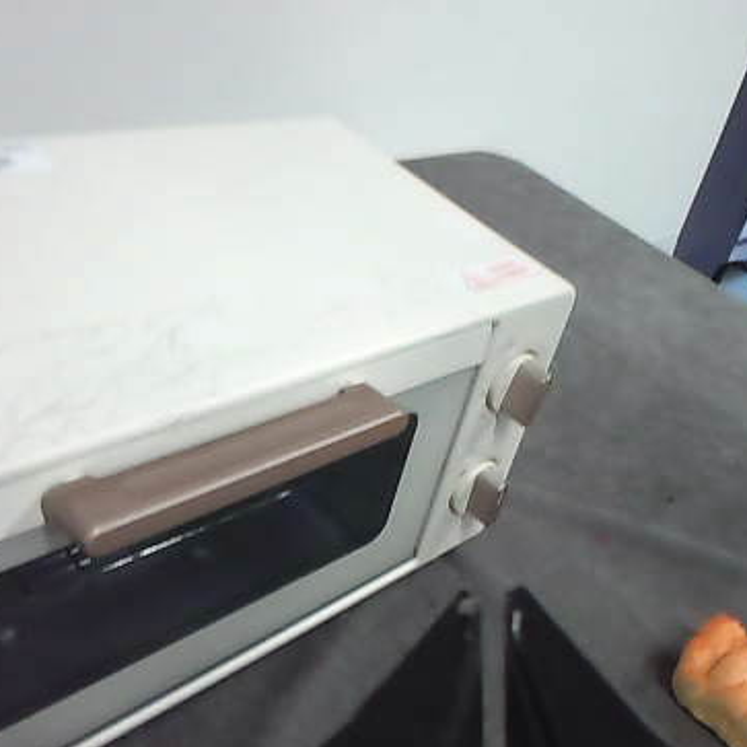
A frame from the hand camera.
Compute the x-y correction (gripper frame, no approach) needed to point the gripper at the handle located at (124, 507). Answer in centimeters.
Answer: Left 11.7 centimeters; down 6.5 centimeters
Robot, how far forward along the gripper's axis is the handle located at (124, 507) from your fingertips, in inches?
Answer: 6.2 inches
